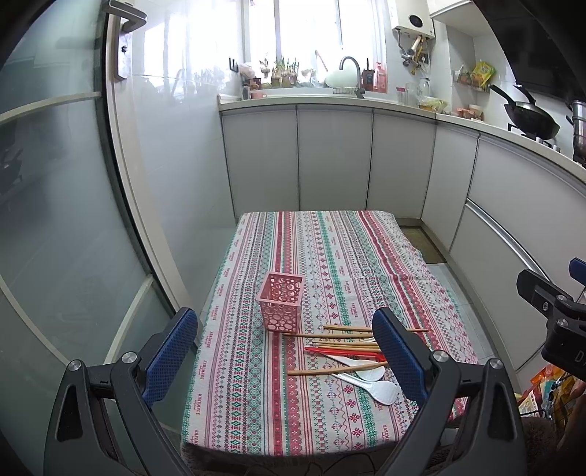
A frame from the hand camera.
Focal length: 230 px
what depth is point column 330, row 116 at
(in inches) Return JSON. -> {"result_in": 39.7}
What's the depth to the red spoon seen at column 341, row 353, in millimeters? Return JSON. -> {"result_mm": 388}
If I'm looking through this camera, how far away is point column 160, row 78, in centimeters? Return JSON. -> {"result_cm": 47.1}
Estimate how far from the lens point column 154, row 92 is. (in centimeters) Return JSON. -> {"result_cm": 46.2}
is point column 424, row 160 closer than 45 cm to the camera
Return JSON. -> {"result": false}
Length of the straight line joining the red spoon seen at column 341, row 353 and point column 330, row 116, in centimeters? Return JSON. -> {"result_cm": 108.5}
